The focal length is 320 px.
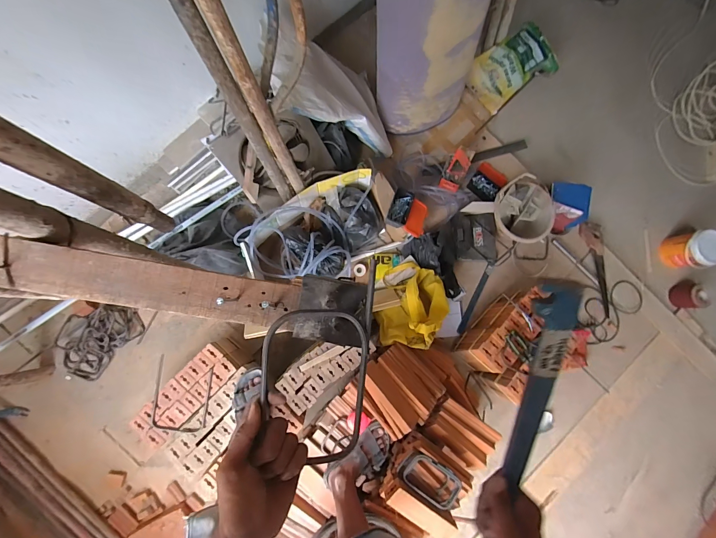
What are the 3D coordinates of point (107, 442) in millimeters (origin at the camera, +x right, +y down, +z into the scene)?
(-928, 643, 1200)

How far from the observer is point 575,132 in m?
1.57

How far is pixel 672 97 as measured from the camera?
157.6 cm

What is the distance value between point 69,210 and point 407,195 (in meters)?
1.20

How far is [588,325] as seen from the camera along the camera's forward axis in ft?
4.74

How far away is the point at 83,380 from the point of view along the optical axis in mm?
1225

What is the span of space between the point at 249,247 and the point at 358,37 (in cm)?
118.3

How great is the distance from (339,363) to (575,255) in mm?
1200

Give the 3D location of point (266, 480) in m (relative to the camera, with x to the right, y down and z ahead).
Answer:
(-0.089, 0.206, 0.315)

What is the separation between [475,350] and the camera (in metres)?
1.19

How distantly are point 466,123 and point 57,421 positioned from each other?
2.05 metres

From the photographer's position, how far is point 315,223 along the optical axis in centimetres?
130.0

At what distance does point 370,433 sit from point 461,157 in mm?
1114

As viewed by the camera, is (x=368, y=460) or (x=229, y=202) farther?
(x=229, y=202)

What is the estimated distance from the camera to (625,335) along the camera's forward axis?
4.736ft

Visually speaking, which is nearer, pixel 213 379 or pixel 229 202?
pixel 213 379

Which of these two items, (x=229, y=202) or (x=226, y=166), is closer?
(x=226, y=166)

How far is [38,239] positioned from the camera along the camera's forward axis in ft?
1.29

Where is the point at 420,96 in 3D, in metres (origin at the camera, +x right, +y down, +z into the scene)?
(0.236, -0.655, 1.234)

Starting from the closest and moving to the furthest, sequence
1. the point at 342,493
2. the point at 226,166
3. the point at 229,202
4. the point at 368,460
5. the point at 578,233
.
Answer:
the point at 342,493 → the point at 368,460 → the point at 226,166 → the point at 229,202 → the point at 578,233

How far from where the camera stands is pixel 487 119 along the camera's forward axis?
1.49 m

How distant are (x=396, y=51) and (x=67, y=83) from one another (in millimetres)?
958

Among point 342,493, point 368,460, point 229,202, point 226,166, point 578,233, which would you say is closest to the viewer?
point 342,493
